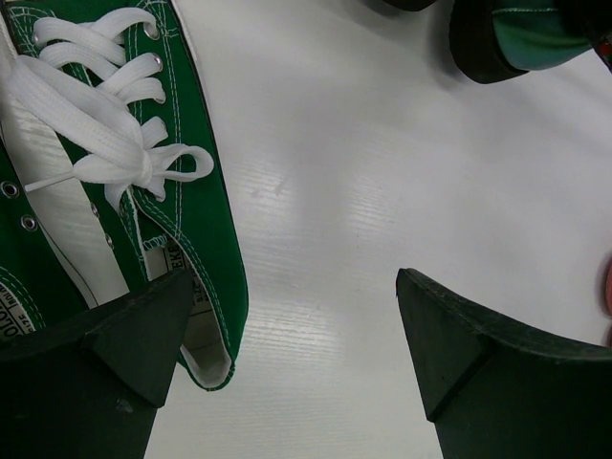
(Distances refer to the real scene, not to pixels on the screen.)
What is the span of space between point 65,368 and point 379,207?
0.26m

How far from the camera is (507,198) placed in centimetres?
36.9

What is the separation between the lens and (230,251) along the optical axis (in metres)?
0.23

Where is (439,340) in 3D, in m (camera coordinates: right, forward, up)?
(0.037, 0.105, -0.030)

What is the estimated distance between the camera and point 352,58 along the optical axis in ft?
0.94

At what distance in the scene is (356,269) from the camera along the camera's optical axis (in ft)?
0.99

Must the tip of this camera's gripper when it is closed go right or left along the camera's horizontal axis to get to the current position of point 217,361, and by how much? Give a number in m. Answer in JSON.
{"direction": "left", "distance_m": 0.041}

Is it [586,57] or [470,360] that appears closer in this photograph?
[470,360]

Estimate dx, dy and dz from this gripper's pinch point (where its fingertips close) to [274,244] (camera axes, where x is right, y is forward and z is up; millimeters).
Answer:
(-19, 123, 9)

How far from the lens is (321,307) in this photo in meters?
0.29

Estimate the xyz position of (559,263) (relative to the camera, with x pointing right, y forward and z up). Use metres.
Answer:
(0.279, 0.411, -0.032)

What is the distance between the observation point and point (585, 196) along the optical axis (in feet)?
1.39

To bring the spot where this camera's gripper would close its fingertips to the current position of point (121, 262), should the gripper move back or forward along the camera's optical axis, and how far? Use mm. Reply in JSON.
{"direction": "forward", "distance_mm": 46}

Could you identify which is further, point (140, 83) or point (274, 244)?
point (274, 244)

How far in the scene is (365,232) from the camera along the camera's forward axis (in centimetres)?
30.4

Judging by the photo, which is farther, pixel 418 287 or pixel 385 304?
pixel 385 304

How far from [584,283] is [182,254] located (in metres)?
0.45

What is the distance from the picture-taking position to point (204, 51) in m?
0.24

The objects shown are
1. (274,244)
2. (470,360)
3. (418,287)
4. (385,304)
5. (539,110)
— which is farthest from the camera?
(539,110)

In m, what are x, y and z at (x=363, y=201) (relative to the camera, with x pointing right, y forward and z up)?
(0.044, 0.300, 0.027)

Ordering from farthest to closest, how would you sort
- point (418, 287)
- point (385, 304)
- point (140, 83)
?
point (385, 304)
point (140, 83)
point (418, 287)

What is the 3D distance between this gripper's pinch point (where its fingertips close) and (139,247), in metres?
0.07

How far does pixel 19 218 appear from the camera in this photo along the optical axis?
0.17 metres

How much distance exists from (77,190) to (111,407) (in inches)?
6.72

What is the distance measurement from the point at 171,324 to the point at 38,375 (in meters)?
0.06

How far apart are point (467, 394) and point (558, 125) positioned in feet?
1.35

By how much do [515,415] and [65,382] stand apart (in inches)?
3.39
